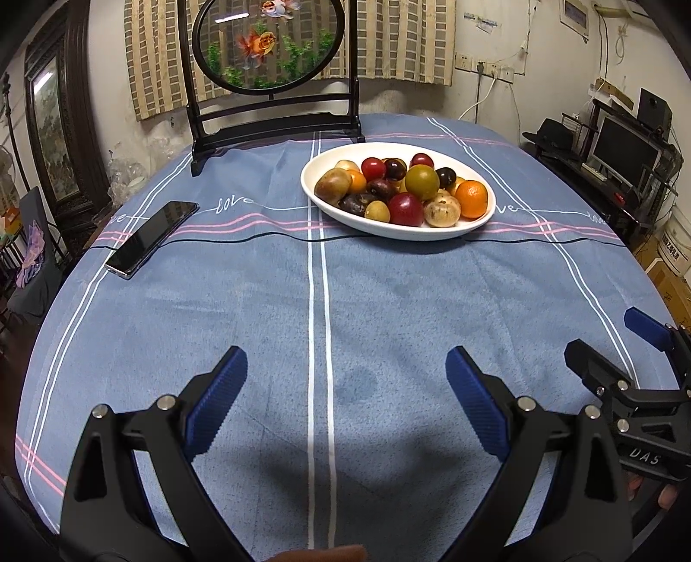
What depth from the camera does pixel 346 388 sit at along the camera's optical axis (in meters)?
0.17

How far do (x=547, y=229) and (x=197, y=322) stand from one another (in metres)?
0.43

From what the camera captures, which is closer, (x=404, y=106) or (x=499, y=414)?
(x=499, y=414)

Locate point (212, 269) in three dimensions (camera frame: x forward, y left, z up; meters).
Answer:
(0.251, 0.138, 0.004)

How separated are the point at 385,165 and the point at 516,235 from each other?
0.611 feet

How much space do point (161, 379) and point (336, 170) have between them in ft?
0.86

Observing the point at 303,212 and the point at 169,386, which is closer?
the point at 169,386

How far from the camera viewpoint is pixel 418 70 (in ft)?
2.58

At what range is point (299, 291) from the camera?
23.2 centimetres

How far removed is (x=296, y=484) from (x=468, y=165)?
0.50 meters

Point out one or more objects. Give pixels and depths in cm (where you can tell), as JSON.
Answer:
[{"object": "black phone", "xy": [151, 237], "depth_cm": 28.9}, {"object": "black stand", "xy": [268, 48]}, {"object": "white oval plate", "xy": [314, 169], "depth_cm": 34.4}, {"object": "monitor", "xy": [622, 147]}]

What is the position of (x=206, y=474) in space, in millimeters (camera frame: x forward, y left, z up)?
(119, 92, -131)

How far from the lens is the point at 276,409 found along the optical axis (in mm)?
159

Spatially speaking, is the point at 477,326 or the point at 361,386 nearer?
the point at 361,386

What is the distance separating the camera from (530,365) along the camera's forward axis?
0.555 ft

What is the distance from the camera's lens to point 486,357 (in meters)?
0.18

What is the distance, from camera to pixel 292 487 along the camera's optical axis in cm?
12.1

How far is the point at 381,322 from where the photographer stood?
0.21 metres
